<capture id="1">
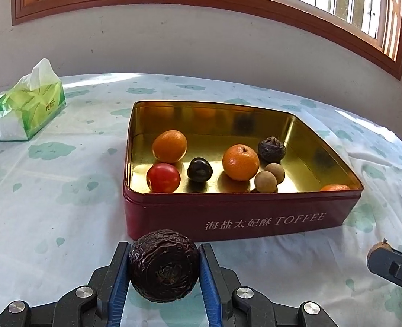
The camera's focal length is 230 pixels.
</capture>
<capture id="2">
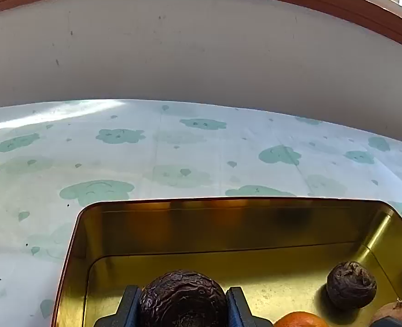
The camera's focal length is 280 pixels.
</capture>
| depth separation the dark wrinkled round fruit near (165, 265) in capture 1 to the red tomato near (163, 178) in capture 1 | 10 centimeters. |
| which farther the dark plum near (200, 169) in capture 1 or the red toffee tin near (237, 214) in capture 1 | The dark plum. |
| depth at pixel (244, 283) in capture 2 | 18 centimeters. |
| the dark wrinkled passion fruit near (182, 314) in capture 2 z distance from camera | 9 centimeters. |
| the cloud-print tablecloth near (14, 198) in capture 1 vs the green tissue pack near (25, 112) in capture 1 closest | The cloud-print tablecloth. |
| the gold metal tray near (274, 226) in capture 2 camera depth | 19 centimeters. |
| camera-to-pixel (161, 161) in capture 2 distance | 31 centimeters. |
